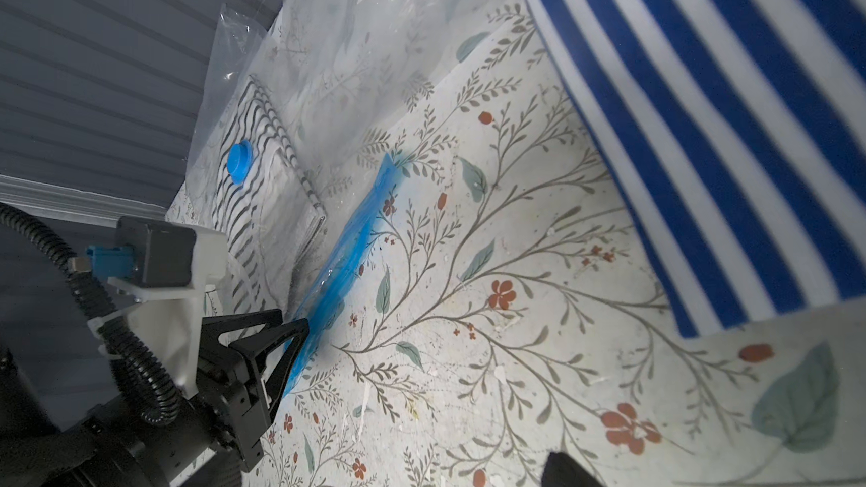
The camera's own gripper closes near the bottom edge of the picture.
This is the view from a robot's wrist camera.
planar TCP move to the blue cloth at pixel (x=730, y=83): right: 77 mm, up: 90 mm
gripper advance to level with the blue cloth at pixel (x=730, y=83): 26 mm
